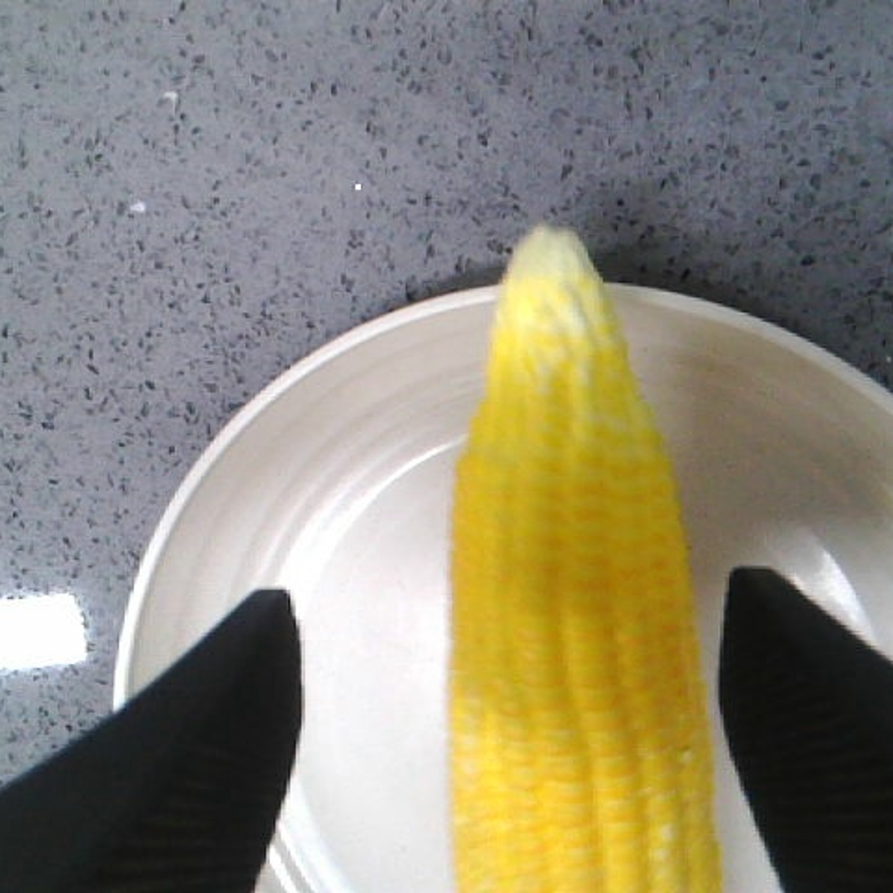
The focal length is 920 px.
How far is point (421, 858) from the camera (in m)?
0.215
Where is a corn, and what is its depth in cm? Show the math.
Position in the image: (579, 720)
Edge pixels: (453, 568), (687, 558)
Apparent span = sqrt((687 - 453)**2 + (568 - 558)**2) = 234 px
Real span ~ 3.6 cm
Depth = focal length * real span / apparent span = 920 * 3.6 / 234 = 14.2 cm
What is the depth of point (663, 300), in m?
0.174
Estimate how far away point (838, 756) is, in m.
0.087
